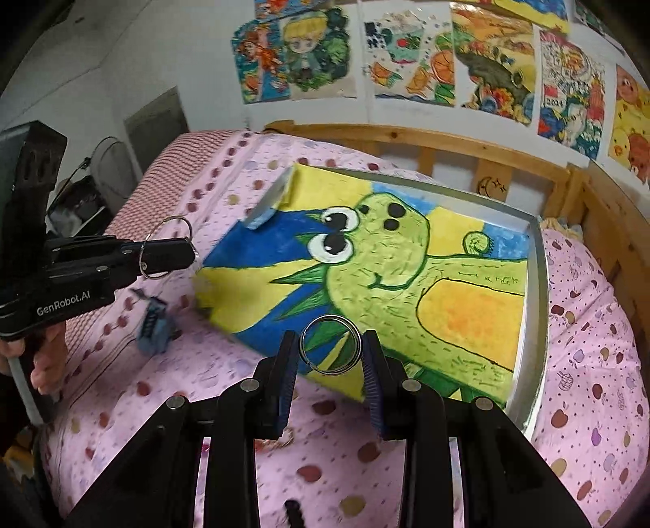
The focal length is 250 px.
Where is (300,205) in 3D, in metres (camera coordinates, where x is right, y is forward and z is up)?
(-0.036, 0.339, 0.096)

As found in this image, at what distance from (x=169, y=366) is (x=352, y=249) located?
9.76 inches

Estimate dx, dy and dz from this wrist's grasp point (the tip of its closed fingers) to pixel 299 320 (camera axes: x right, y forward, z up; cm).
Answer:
(-2.9, 12.2, -1.1)

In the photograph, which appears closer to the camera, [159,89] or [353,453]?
[353,453]

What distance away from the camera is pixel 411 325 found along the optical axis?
0.223 meters

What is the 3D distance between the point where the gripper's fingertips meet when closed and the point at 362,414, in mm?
101

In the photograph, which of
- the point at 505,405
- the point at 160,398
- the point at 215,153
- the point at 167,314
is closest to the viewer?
the point at 505,405

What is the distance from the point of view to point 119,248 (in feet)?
0.396

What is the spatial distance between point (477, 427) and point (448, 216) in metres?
0.274

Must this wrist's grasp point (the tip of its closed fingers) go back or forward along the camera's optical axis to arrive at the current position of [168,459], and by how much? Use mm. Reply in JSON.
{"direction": "back", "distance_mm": 88}

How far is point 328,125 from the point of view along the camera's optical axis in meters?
0.746

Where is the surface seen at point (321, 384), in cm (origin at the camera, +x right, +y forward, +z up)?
(-0.4, 20.0, -9.5)

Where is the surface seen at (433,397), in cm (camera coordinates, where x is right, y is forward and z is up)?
(3.6, 7.0, -4.1)

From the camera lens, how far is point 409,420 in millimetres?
67

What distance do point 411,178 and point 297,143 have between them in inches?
7.65

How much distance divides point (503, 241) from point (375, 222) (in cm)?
16.3

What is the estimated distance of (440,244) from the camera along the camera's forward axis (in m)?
0.262

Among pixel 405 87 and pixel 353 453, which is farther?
pixel 405 87

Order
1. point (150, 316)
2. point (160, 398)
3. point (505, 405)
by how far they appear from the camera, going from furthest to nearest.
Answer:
point (150, 316), point (160, 398), point (505, 405)

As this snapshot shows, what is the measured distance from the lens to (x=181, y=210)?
0.334 metres

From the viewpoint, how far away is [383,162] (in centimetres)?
38.6

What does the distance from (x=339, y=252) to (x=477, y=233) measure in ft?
0.562

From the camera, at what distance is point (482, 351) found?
0.190 meters

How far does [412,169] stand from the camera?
73.7 centimetres

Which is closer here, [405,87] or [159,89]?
[405,87]

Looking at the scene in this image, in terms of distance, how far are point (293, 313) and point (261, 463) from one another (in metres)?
0.153

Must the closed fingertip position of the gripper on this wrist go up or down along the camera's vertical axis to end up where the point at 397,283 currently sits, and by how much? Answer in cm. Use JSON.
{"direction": "up", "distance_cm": 2.7}
